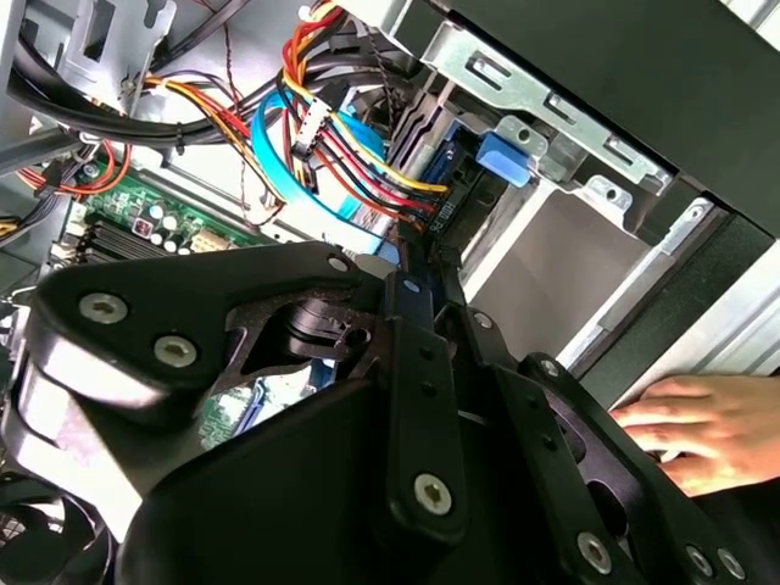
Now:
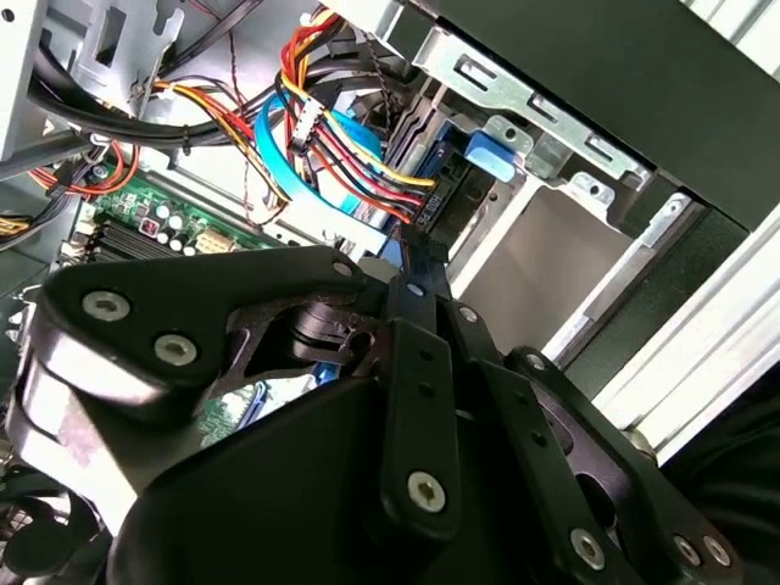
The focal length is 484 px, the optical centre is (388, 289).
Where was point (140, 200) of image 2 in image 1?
[133, 200]
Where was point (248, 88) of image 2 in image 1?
[243, 84]
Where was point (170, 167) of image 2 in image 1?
[163, 165]
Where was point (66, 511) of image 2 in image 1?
[60, 518]
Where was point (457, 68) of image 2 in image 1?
[469, 66]
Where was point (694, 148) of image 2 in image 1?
[719, 151]
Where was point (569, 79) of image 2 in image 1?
[589, 78]
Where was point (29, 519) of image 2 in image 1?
[22, 527]
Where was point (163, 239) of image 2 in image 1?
[157, 240]
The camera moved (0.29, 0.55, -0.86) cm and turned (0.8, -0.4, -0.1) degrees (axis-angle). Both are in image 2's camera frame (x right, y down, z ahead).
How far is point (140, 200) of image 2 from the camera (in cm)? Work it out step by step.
Match in image 1: (133, 200)
Lens distortion: small
With the camera's turn undone = (133, 200) rotated by (-0.8, 0.4, 0.1) degrees = (138, 207)
Parallax in y = 207 − 200 = 7 px, too small to triangulate
Estimated depth ≈ 30.6 cm
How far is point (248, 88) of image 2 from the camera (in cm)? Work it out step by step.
Match in image 1: (243, 84)
Lens distortion: small
With the camera's turn undone = (243, 84) rotated by (-0.8, 0.4, 0.1) degrees = (248, 92)
Parallax in y = 92 − 88 = 4 px, too small to triangulate
Estimated depth ≈ 28.6 cm
